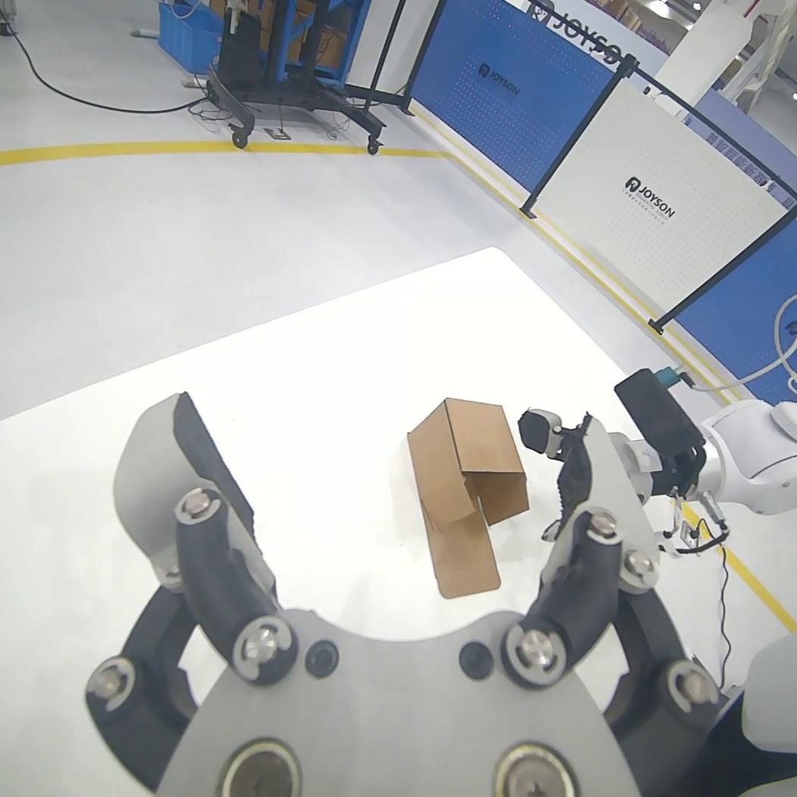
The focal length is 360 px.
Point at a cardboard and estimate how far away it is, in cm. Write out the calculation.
Position in the image: (469, 441)
Edges: (454, 399), (493, 589)
Size in the image = √((493 - 454)² + (589 - 399)²) = 194 px
Real size ≈ 20.2 cm
Distance from the camera = focal length × real size / size in the image = 360 × 20.2 / 194 = 37.5 cm
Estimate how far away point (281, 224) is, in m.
1.56
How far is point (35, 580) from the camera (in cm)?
22.0
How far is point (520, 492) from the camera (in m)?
0.39
